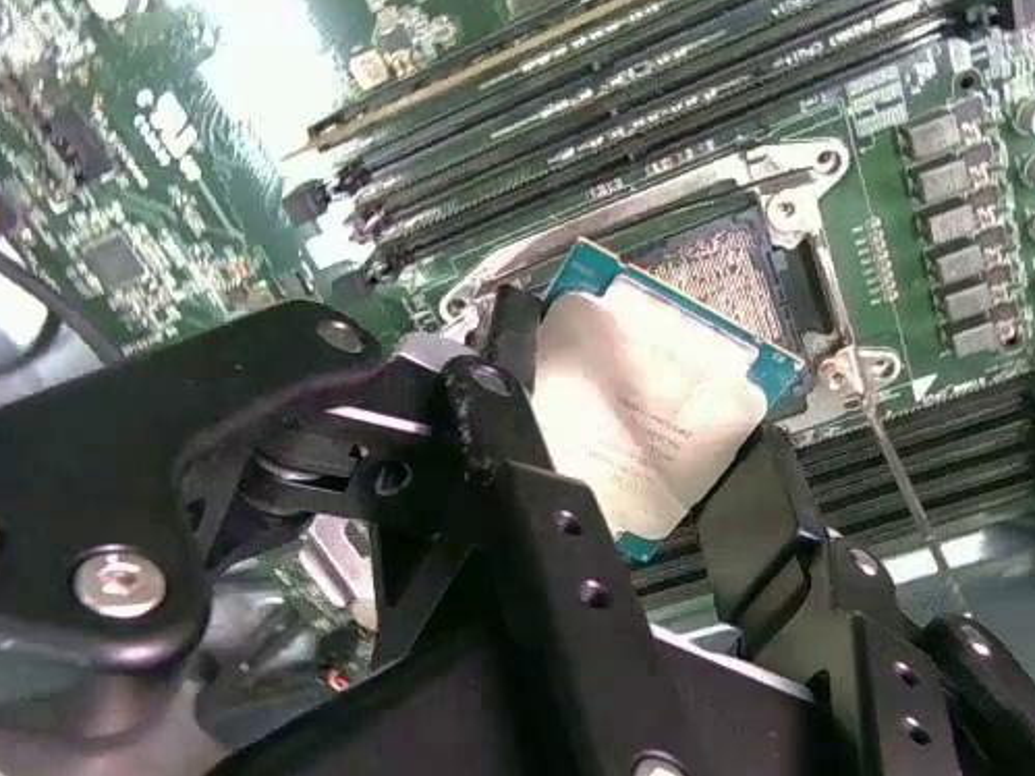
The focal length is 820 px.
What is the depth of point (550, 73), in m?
0.177
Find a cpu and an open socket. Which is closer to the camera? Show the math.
Cpu: pixel (648, 409), depth: about 14.4 cm
Open socket: pixel (747, 276), depth: about 19.8 cm
Comparison: 14.4 < 19.8
Closer to the camera: cpu
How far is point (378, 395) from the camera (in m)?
0.108
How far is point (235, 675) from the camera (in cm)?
28.9
